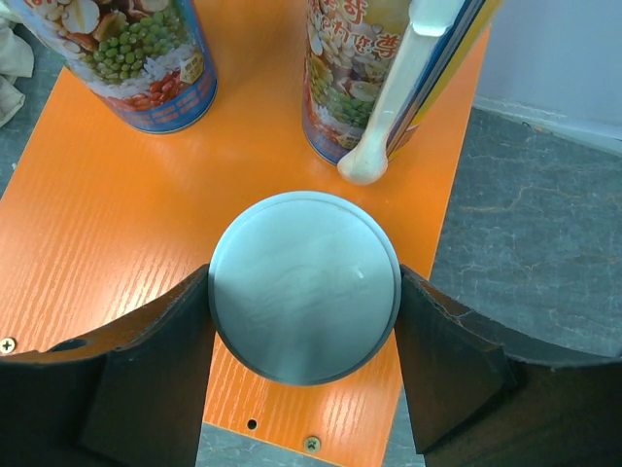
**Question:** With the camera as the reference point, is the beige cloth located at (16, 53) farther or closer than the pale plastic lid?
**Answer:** farther

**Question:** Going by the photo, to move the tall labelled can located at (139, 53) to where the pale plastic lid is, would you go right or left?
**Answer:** right

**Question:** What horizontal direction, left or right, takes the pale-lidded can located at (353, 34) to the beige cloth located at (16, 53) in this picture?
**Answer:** left

